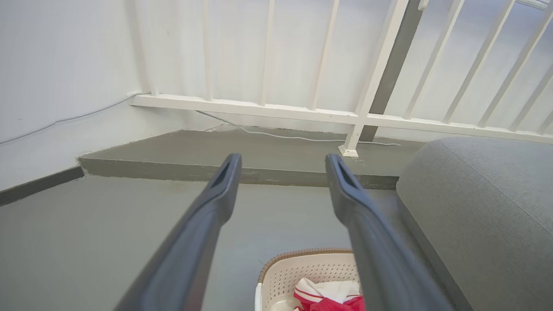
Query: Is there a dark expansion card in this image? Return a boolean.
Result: False
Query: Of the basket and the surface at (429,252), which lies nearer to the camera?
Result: The basket
